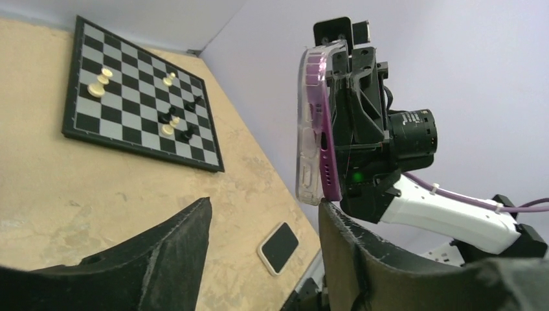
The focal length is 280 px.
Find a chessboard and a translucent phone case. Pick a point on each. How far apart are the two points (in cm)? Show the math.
Chessboard: at (111, 120), depth: about 49.0 cm
Translucent phone case: at (317, 184), depth: about 13.0 cm
Gap in the image plane: about 32.5 cm
Depth gap = 49.0 - 13.0 = 36.0 cm
Total distance = sqrt(gap in the image plane^2 + depth gap^2) = sqrt(32.5^2 + 36.0^2) = 48.5 cm
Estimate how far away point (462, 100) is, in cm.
64.7
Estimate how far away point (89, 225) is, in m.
0.390
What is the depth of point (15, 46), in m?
0.454
